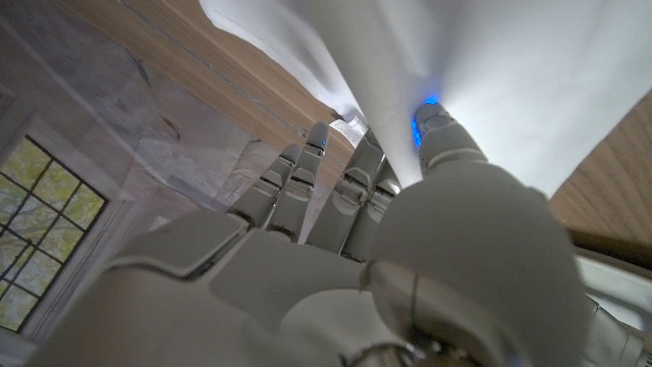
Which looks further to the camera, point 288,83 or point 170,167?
point 170,167

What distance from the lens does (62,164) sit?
0.429 meters

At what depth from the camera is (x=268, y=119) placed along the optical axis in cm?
38.2

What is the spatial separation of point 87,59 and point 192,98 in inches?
7.06

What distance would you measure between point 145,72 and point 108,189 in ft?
0.763

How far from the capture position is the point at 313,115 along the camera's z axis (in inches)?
10.76

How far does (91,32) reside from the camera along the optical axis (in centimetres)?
43.5

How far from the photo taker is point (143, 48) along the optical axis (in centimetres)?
39.2

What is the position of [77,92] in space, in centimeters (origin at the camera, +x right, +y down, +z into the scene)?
(-48.3, -17.5, 43.3)

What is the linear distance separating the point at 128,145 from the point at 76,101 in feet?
0.351

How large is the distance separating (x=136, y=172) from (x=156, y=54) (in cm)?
22.5

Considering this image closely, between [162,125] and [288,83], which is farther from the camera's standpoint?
[162,125]

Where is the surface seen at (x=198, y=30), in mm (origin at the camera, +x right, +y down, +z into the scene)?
(-135, -152, 231)

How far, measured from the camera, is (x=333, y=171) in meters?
0.473

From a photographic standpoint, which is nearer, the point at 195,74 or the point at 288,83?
the point at 288,83

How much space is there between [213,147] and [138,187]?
0.541 ft

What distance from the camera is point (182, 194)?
1.654 ft

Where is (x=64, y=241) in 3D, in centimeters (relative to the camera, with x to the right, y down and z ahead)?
(-51.4, 8.9, 43.8)

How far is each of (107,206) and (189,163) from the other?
0.551 ft

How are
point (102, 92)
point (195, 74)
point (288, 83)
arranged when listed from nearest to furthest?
point (288, 83)
point (195, 74)
point (102, 92)

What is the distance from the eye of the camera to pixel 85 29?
431mm

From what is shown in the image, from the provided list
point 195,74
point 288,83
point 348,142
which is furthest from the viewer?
point 195,74

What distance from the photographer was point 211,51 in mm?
259
